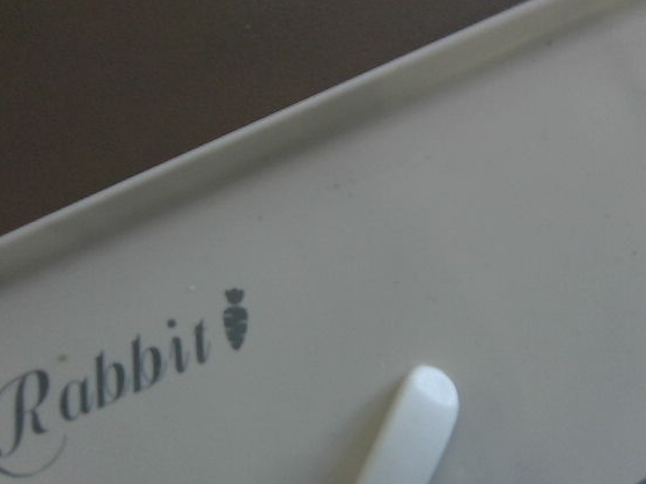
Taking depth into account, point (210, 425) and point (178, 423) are 9 millimetres apart.
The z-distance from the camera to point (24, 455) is 156 millimetres.
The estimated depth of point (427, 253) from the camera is 151 millimetres.
